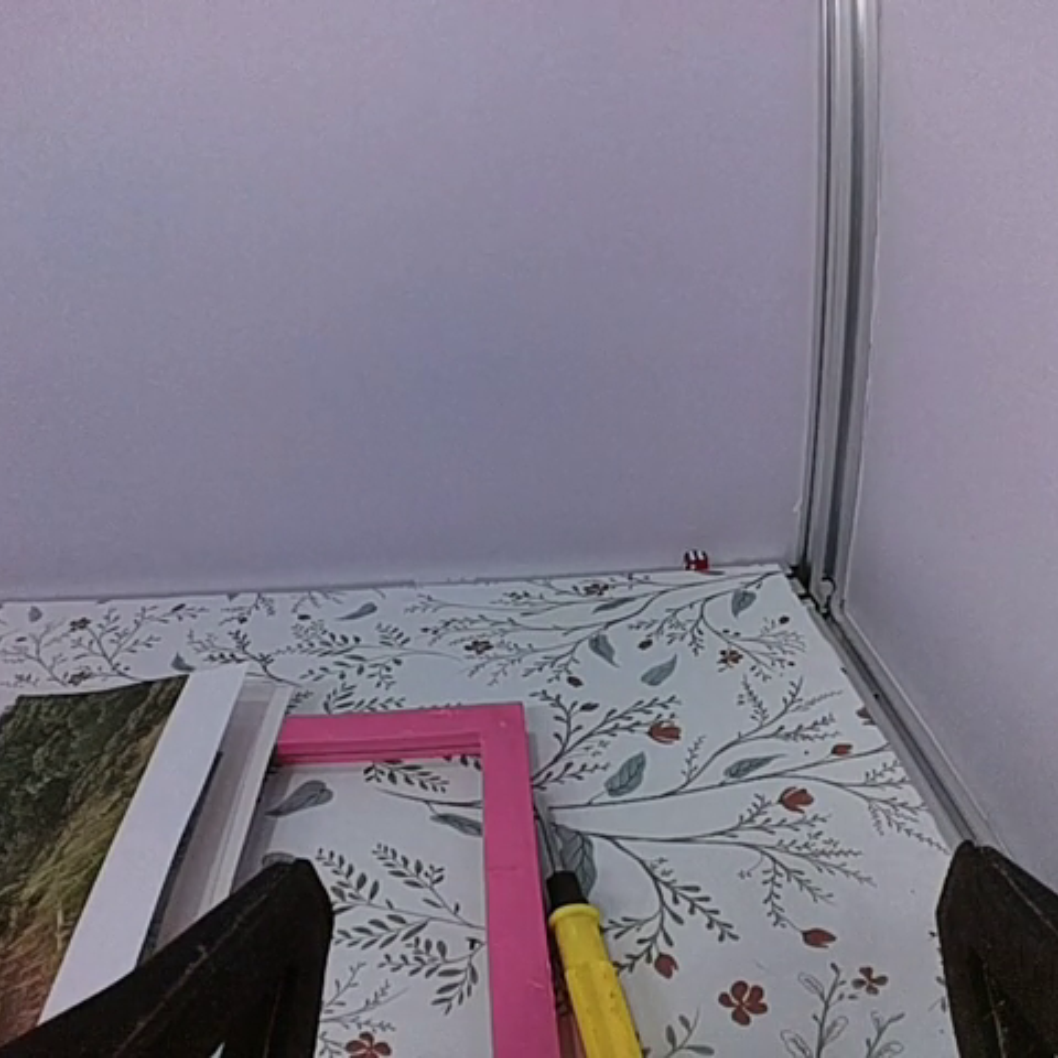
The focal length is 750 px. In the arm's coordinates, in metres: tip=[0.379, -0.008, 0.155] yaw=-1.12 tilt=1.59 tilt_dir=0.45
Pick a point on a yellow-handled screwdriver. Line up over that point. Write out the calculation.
Yellow-handled screwdriver: pixel (596, 990)
Spot straight below the gripper: below the image
Offset right in the image ~ -0.012 m
Offset up in the image ~ 0.066 m
Image right, in the arm's axes = (cos(yaw), sin(yaw)) = (cos(-1.12), sin(-1.12)) = (0.436, -0.900)
Image up, in the arm's axes = (-sin(yaw), cos(yaw)) = (0.900, 0.436)
Move = offset right * image right + offset up * image up = -0.012 * (0.436, -0.900) + 0.066 * (0.900, 0.436) = (0.054, 0.040) m
New position = tip + move = (0.379, -0.008) + (0.054, 0.040) = (0.433, 0.032) m
Length of the move = sqrt(0.054**2 + 0.040**2) = 0.067 m
Already lined up (within 0.02 m)? 0.067 >= 0.02, so no
